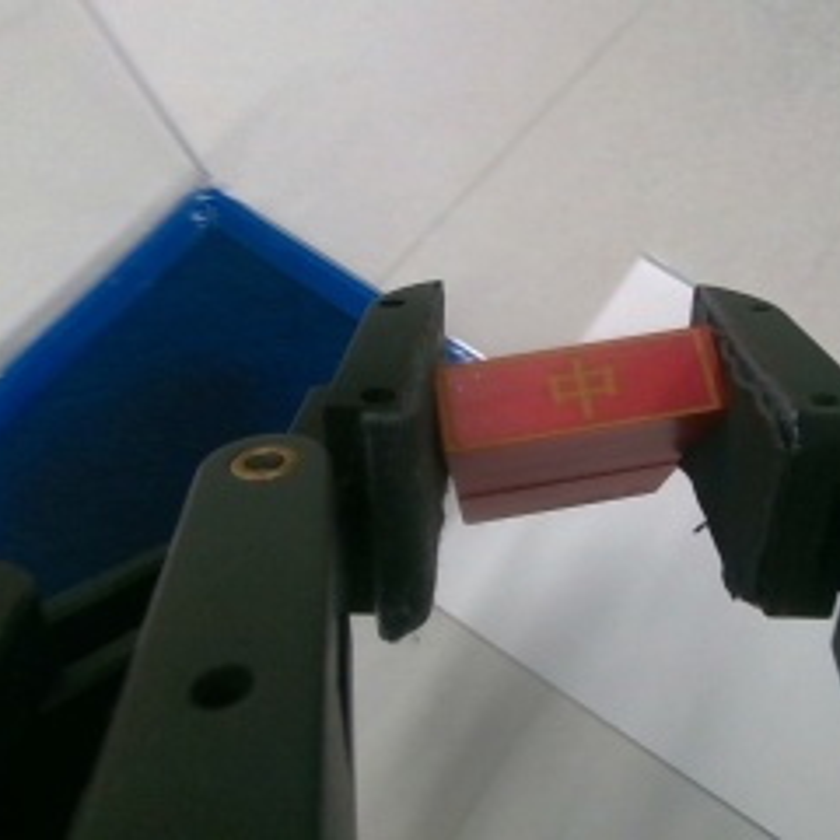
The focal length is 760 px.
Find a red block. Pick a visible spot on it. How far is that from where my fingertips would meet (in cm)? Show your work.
Where the fingertips would meet: at (548, 387), depth ≈ 10.8 cm
Red block: at (572, 421), depth ≈ 7.7 cm
Ahead = object depth - fingertip depth = 7.7 - 10.8 = -3.1 cm
Right of the fingertips ≈ 0.1 cm
Down from the fingertips ≈ 0.5 cm
Distance = √(ahead² + right² + down²) = √((-3.1)² + 0.1² + 0.5²) = 3.1 cm
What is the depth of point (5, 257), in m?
0.191
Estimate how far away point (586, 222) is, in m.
0.211
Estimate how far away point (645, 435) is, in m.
0.083
